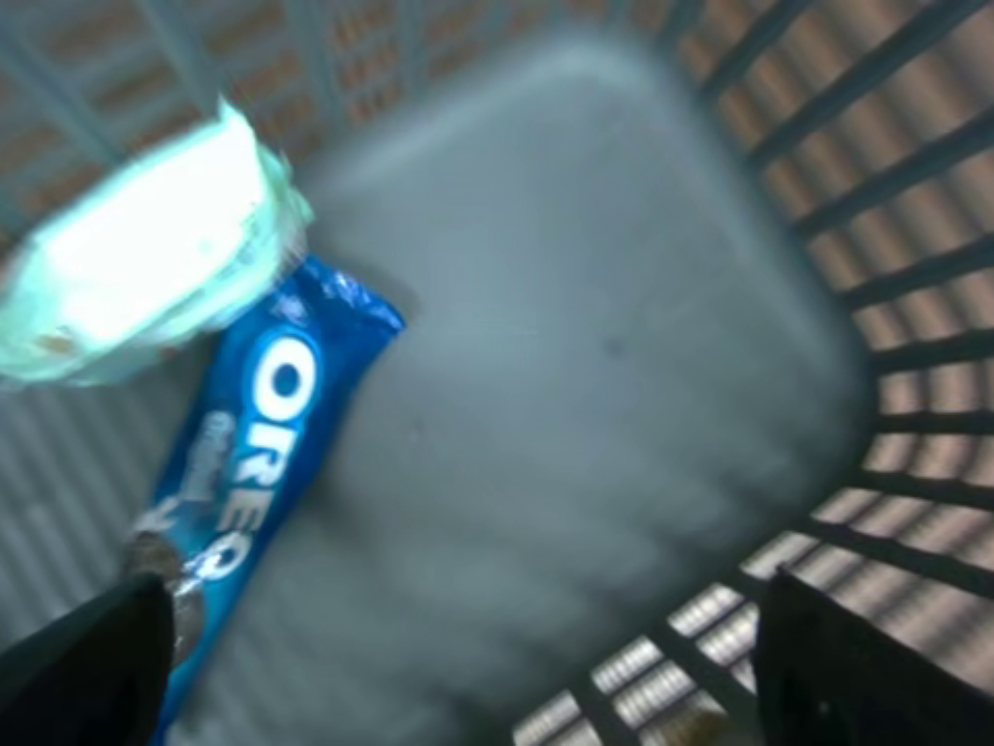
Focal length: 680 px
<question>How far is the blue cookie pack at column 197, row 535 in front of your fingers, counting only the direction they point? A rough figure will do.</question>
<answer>Along where the gripper points, the separation between its tips and the blue cookie pack at column 197, row 535 is 10 centimetres.</answer>
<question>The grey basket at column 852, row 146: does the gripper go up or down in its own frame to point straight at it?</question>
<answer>For pointing at the grey basket at column 852, row 146, the required vertical shift in the tool frame is up.</answer>
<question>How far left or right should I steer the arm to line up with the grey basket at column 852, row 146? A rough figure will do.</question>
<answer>The left/right displacement of the grey basket at column 852, row 146 relative to the tool tip is 14 centimetres to the right.</answer>
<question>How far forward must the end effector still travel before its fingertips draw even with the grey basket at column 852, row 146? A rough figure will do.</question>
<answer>In the pointing direction, the distance still to close between the jaws and the grey basket at column 852, row 146 is 18 centimetres.</answer>
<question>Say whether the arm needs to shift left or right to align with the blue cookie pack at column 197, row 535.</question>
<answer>Relative to the gripper, the blue cookie pack at column 197, row 535 is on the left.</answer>
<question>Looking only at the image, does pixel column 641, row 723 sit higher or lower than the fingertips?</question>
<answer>In the image, pixel column 641, row 723 appears lower than the fingertips.</answer>
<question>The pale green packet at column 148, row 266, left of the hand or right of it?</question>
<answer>To grasp the pale green packet at column 148, row 266, the jaws have to slide left.</answer>
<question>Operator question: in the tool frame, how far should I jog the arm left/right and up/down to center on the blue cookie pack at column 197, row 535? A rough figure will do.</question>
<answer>In the gripper's own frame, pointing the fingers straight at the blue cookie pack at column 197, row 535 calls for a shift of 8 centimetres to the left and 7 centimetres down.</answer>
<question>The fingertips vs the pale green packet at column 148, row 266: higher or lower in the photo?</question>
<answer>The fingertips are lower in the photo.</answer>
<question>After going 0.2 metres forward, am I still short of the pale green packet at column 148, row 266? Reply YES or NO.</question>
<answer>NO.</answer>
